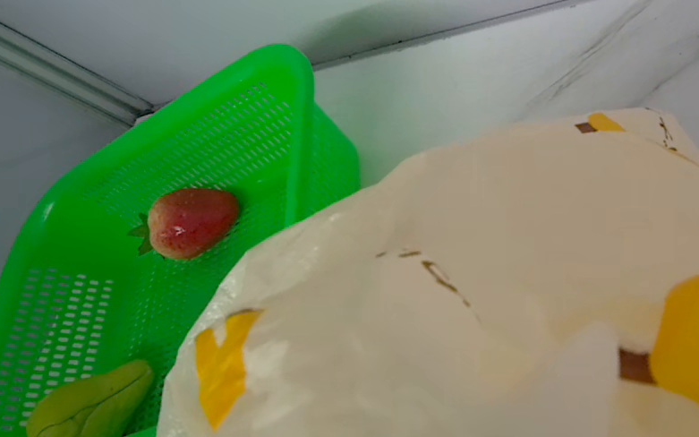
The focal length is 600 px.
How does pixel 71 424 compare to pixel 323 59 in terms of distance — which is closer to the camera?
pixel 71 424

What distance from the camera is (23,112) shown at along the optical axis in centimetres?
82.0

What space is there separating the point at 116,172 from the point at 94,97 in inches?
10.98

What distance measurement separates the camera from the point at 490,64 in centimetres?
45.6

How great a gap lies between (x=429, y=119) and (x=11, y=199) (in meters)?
0.539

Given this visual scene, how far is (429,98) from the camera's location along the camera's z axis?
19.33 inches

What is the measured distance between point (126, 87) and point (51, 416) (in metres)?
0.412

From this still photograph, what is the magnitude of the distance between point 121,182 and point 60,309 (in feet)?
0.405

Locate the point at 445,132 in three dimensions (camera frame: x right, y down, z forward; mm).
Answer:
(75, -63, 467)

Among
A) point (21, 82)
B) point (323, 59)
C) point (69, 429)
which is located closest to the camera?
point (69, 429)

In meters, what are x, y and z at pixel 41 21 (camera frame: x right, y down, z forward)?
(-0.315, -0.204, 0.754)

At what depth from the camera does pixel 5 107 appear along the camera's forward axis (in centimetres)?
80.9

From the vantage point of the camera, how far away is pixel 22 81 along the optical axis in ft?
2.694

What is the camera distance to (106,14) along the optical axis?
700 millimetres

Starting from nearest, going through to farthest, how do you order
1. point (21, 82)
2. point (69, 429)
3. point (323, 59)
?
point (69, 429), point (323, 59), point (21, 82)

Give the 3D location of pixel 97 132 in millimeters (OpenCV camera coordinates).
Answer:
(-299, -108, 874)

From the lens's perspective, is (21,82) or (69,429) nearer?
(69,429)

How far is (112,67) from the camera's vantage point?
2.672ft

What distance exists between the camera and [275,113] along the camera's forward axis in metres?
0.527

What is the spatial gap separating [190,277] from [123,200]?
9.6cm

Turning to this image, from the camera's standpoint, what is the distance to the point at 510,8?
0.476 m

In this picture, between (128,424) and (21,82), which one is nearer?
(128,424)
